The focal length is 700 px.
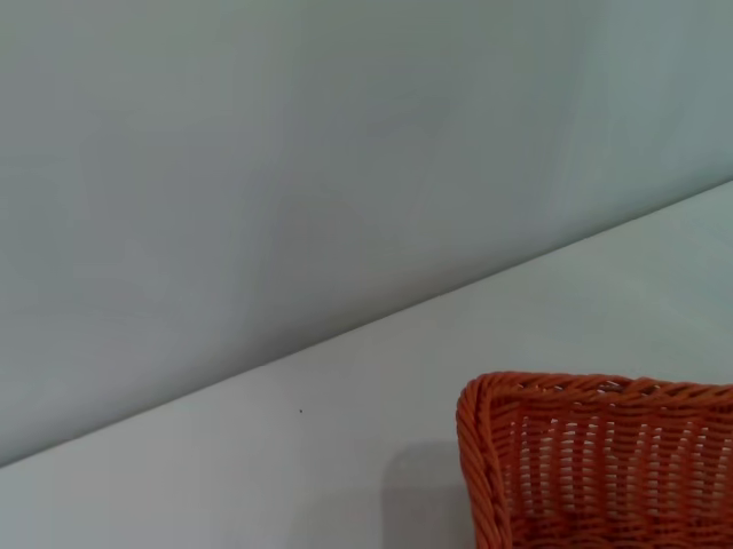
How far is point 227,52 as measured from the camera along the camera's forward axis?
0.334 m

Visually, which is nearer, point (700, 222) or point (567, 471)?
point (567, 471)

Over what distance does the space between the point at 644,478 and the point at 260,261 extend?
0.262 m

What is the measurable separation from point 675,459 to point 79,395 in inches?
14.00

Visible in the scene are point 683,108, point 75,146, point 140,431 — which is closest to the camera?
point 75,146

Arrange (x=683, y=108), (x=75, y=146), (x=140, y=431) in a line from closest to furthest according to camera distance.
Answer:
(x=75, y=146) < (x=140, y=431) < (x=683, y=108)

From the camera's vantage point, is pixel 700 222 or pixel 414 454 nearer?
pixel 414 454

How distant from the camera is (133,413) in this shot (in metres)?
0.480

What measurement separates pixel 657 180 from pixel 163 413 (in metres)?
0.509

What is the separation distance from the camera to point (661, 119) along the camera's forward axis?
61.5 centimetres

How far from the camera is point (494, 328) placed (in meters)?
0.540

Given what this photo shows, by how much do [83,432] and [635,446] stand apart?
1.127ft

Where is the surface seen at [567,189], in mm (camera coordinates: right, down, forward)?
(181, -77, 607)

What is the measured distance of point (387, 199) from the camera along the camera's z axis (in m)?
0.480

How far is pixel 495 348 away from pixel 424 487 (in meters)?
0.140

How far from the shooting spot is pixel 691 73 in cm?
59.3

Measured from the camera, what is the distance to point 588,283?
594mm

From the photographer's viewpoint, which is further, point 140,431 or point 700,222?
point 700,222

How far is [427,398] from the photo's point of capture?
0.479 metres

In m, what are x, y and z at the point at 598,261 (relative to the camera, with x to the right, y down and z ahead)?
(0.212, -0.014, 0.622)

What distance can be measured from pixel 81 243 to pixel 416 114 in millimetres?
210

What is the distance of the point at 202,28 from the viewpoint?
1.048ft

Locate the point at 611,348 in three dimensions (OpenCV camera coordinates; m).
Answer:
(0.190, 0.053, 0.529)
